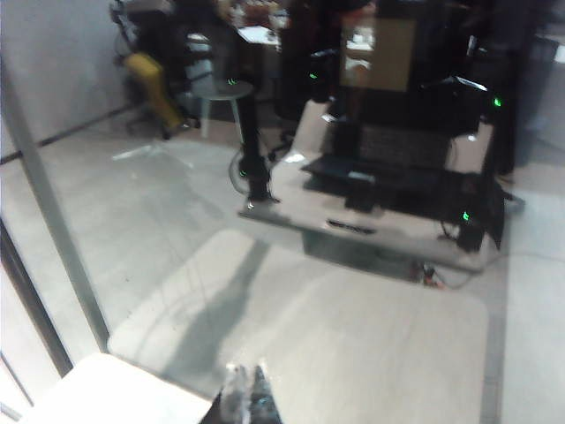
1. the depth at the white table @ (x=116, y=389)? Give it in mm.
Somewhere near 747 millimeters.
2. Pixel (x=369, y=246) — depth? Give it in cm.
107.3 centimeters, roughly.
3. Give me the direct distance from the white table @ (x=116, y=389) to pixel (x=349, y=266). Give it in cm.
roughly 58.8 centimeters
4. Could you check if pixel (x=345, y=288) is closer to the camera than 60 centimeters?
No.
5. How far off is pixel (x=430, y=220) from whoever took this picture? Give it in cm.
About 114.9 centimeters from the camera.
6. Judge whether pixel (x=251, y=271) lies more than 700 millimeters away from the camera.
Yes.
